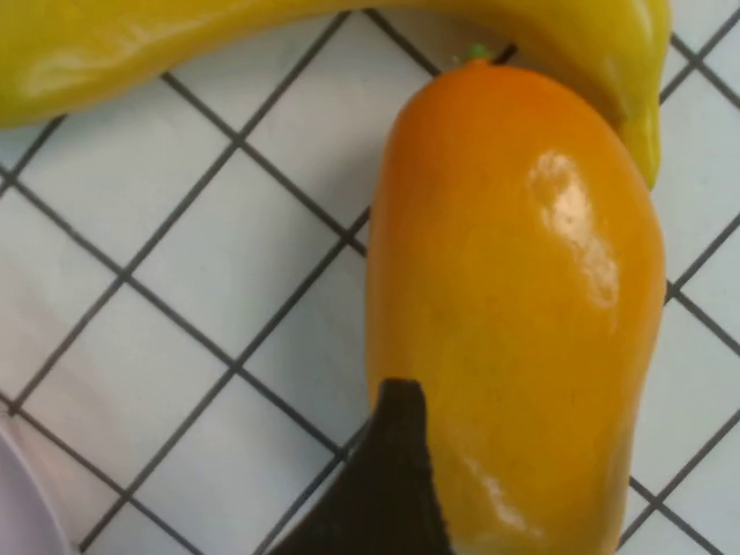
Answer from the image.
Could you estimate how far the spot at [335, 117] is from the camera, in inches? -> The camera is 7.5 in from the spot at [335, 117].
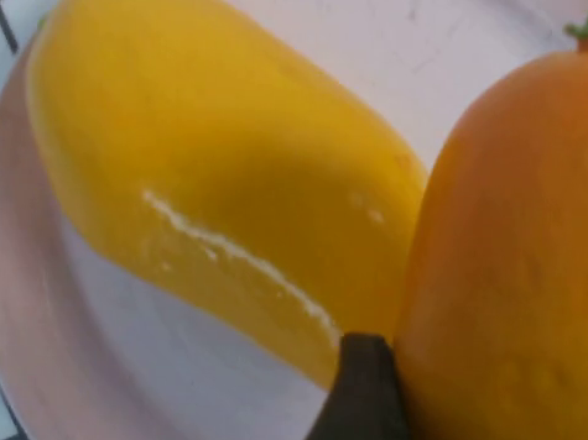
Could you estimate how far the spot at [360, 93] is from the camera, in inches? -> The camera is 8.3 in from the spot at [360, 93].
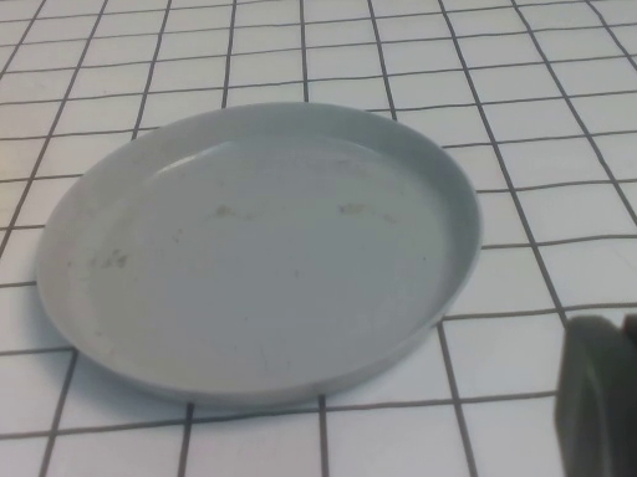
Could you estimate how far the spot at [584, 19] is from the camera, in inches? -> The camera is 19.4 in from the spot at [584, 19].
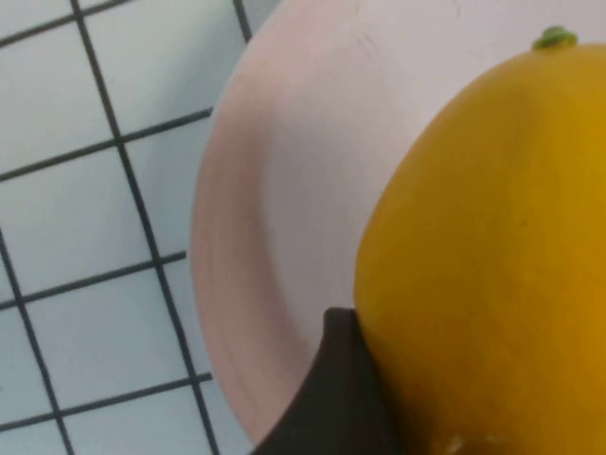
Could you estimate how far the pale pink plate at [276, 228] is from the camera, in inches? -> The camera is 7.1 in from the pale pink plate at [276, 228].
